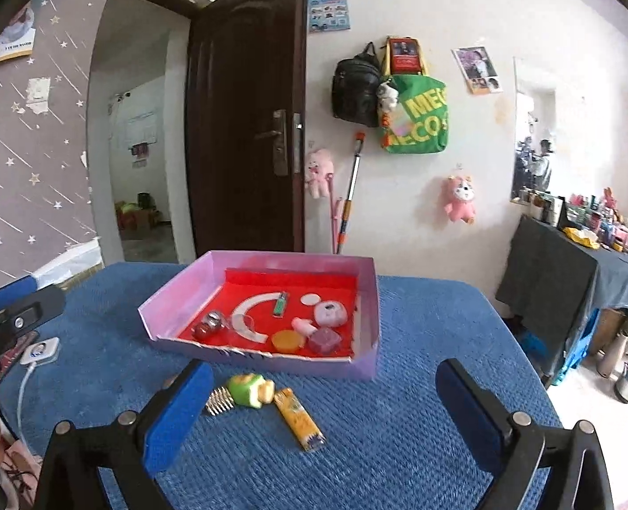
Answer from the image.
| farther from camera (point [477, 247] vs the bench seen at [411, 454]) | point [477, 247] |
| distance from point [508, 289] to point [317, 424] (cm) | 153.3 |
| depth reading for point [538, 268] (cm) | 99.4 |
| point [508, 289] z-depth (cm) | 127.5 |
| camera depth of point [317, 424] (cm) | 23.5 |
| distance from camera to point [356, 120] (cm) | 113.8 |
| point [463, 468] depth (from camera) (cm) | 16.4 |
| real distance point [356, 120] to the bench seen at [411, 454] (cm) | 125.3 |
